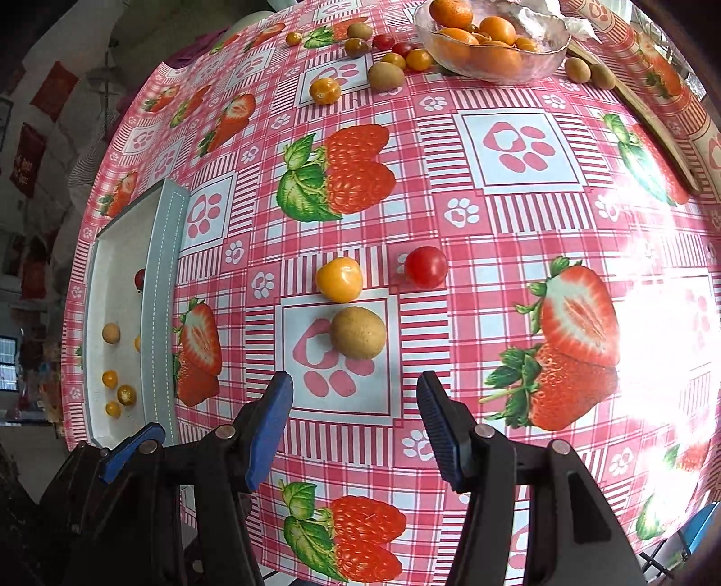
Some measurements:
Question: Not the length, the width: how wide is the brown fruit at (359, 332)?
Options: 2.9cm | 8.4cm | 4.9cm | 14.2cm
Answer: 2.9cm

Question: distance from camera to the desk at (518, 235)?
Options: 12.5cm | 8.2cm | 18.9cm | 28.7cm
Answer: 12.5cm

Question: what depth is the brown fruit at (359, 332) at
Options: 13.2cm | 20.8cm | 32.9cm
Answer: 13.2cm

